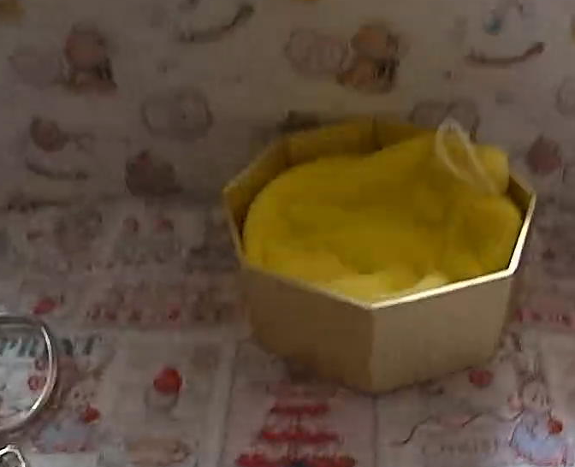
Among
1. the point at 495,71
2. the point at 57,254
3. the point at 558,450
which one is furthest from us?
the point at 57,254

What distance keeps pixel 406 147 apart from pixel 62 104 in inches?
6.59

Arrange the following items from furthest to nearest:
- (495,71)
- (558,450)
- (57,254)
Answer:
(57,254) > (495,71) > (558,450)

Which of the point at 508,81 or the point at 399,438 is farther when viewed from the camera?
the point at 508,81

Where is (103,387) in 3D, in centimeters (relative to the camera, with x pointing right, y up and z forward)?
(-7.0, -5.9, 18.6)

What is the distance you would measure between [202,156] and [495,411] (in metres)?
0.18

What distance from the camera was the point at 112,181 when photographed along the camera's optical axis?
27.8 centimetres

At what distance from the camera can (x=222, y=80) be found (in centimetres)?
24.0

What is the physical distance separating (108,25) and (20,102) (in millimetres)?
67

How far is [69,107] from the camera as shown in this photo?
0.25m

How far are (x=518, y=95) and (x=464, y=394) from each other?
0.14m

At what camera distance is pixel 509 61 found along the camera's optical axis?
8.72 inches

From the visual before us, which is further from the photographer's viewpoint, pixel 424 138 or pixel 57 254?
pixel 57 254

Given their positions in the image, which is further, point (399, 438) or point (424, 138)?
point (424, 138)

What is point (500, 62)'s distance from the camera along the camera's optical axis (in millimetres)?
223

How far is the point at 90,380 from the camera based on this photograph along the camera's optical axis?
189mm

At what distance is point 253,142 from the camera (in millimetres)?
262

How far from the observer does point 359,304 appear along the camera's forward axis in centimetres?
15.5

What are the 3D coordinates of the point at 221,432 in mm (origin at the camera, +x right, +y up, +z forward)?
(-21, -69, 172)

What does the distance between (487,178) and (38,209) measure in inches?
9.50

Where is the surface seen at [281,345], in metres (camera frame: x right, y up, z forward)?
(-0.002, -0.041, 0.192)

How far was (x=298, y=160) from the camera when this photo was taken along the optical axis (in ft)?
0.82

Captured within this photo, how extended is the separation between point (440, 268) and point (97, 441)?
14.6 centimetres
